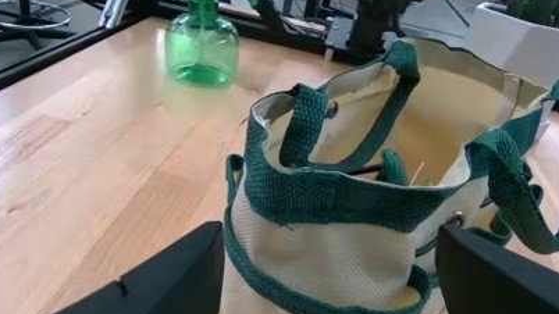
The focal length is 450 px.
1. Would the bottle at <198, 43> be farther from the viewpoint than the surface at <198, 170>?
Yes.
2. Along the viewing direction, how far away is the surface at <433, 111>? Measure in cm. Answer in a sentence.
Looking through the camera, the surface at <433, 111> is about 30.0cm away.
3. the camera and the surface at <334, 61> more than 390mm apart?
Yes.
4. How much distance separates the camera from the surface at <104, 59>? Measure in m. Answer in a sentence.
The distance from the camera to the surface at <104, 59> is 0.554m.
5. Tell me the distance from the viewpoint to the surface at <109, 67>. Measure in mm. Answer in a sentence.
The surface at <109, 67> has a depth from the camera of 535mm.
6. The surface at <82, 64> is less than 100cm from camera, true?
Yes.
